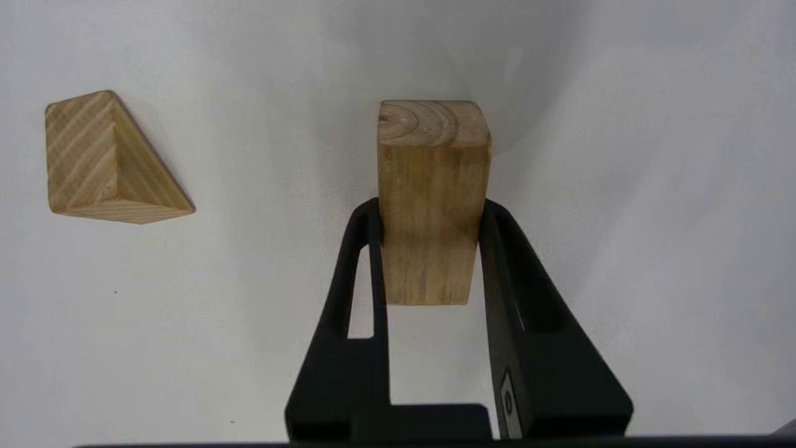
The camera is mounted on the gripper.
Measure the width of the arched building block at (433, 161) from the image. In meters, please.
Close to 0.028m.

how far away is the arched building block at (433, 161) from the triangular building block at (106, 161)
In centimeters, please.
About 10.0cm.

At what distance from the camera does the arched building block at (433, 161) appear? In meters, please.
Close to 0.100m.

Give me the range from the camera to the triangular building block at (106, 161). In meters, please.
Depth: 0.121m.

